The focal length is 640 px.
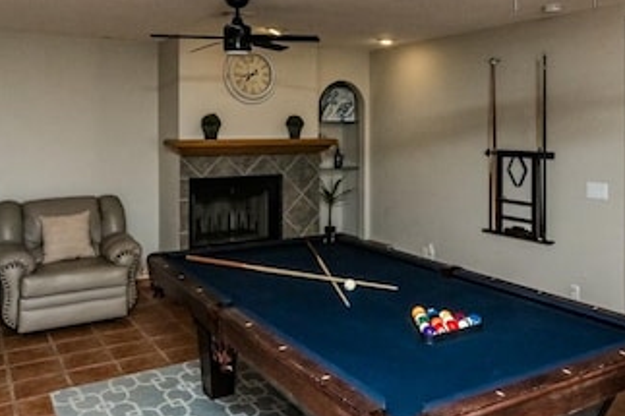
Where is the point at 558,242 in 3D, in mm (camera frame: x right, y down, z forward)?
(2007, 281, 5135)

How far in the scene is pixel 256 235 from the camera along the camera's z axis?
272 inches

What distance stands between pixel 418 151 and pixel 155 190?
2772 mm

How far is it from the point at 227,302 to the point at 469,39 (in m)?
4.06

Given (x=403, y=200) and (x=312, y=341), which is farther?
(x=403, y=200)

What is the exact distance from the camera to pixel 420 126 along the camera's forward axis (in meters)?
6.66

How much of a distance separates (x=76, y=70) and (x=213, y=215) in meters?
1.92

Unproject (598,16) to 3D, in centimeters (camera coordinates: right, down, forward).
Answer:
(217, -145, 470)

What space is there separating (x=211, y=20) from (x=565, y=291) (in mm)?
3564

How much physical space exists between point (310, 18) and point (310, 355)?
3511mm

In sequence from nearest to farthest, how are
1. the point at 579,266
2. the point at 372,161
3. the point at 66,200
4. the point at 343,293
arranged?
the point at 343,293
the point at 579,266
the point at 66,200
the point at 372,161

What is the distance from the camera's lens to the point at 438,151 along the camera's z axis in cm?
641

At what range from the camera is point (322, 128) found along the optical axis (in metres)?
7.63

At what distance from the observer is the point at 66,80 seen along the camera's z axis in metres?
6.12

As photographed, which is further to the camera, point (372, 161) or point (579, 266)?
point (372, 161)

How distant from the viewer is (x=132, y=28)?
551 centimetres

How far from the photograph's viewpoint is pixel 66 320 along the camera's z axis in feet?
17.1

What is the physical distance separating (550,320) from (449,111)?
12.7ft

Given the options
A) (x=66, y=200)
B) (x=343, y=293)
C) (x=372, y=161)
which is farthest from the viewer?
(x=372, y=161)

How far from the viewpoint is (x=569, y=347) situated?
2.32 metres

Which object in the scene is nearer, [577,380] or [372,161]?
[577,380]

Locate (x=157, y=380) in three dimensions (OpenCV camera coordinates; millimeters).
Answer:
(-1001, 1115, 4231)

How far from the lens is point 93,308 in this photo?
209 inches
